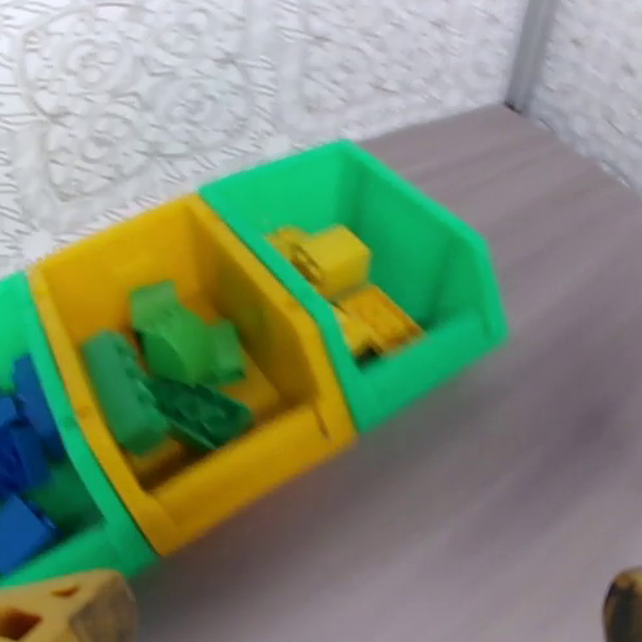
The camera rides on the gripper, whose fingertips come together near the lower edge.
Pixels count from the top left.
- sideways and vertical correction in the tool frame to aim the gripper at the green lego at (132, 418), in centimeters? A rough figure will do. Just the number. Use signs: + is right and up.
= (-11, -6)
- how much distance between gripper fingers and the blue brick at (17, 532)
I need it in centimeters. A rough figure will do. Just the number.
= 23
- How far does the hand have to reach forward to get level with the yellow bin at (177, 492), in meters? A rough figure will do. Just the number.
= 0.12
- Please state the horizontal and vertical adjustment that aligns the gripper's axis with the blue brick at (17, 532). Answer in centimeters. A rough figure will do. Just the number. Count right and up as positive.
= (-18, -10)
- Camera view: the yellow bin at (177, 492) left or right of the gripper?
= left
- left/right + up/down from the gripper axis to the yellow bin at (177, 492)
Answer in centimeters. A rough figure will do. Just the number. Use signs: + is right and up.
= (-9, -8)
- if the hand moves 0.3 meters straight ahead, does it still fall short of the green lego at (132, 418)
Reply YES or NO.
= NO
